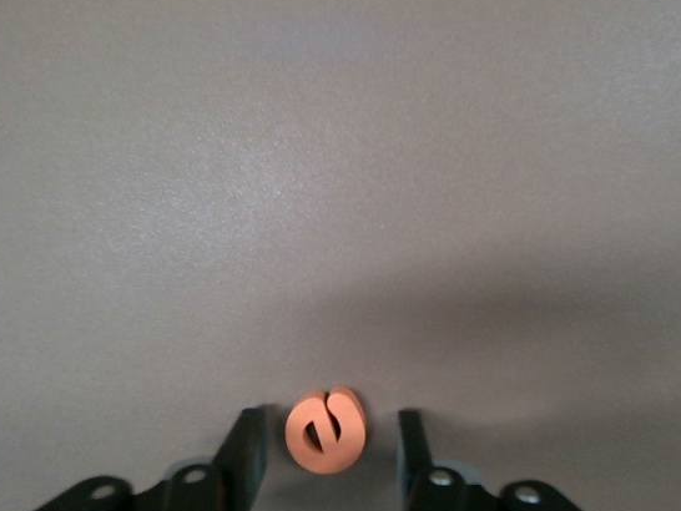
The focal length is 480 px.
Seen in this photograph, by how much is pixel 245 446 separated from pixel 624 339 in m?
0.122

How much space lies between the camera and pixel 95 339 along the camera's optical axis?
0.554 feet

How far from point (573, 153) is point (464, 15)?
57 mm

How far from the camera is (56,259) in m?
0.170

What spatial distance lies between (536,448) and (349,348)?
0.069 meters

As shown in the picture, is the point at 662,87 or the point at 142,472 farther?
the point at 142,472

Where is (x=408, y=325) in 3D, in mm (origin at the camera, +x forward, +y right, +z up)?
(156, 22, -23)

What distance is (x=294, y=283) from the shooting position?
161mm

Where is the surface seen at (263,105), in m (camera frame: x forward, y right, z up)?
(0.162, -0.025, 0.050)

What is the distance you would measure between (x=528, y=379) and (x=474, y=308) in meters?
0.029

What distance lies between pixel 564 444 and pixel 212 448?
0.117 metres

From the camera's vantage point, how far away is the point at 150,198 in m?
0.166

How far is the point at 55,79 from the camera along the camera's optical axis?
17.0 cm

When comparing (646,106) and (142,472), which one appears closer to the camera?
(646,106)

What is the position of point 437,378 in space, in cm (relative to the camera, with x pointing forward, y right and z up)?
(15.5, 3.2, -4.0)

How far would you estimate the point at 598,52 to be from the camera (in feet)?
0.489

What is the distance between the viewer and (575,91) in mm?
150

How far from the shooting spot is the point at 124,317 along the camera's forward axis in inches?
6.60

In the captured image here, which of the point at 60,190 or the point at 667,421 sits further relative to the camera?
the point at 60,190

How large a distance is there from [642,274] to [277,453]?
0.133 metres

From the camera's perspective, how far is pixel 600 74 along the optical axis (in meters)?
0.149
